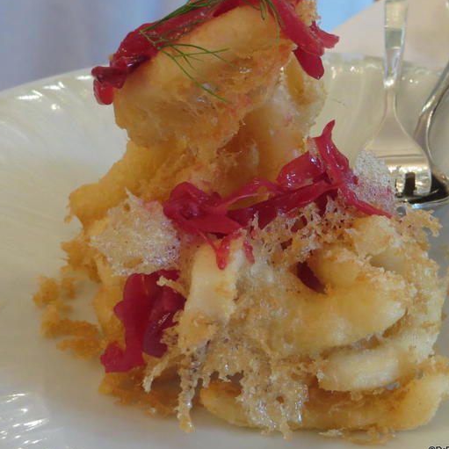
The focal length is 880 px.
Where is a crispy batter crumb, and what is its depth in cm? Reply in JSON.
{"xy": [65, 324], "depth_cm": 30.8}
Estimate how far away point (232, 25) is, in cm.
25.7
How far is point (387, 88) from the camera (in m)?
0.374
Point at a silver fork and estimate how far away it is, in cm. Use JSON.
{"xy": [391, 127], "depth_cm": 36.0}
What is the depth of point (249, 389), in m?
0.269
